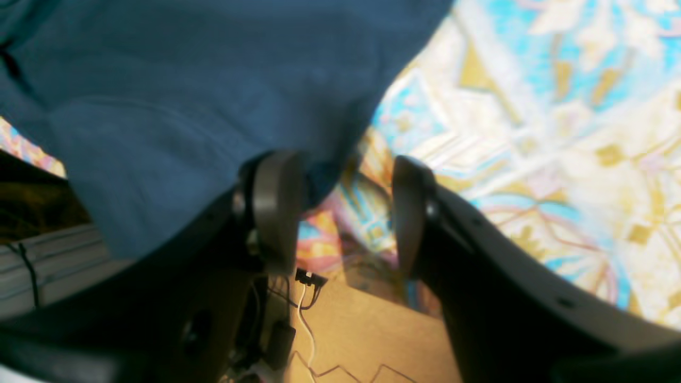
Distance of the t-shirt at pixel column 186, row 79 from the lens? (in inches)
I'd estimate 6.1in.
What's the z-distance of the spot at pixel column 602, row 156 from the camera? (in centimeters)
That's 11.2cm.
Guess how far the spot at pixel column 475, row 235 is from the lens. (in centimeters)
Approximately 7.1cm.
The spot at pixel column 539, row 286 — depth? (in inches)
Roughly 2.2in.
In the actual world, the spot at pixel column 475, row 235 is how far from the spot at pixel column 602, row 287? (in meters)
They're about 0.094m apart.
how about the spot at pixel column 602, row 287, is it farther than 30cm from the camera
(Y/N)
N
